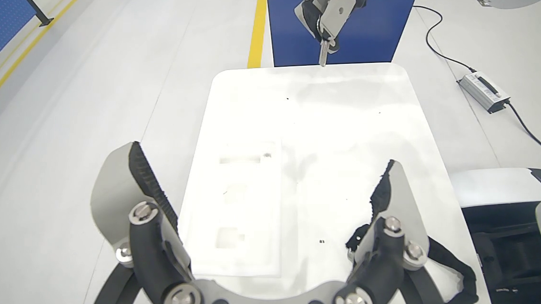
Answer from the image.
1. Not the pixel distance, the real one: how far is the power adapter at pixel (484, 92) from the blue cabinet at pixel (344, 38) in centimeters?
116.8 centimeters
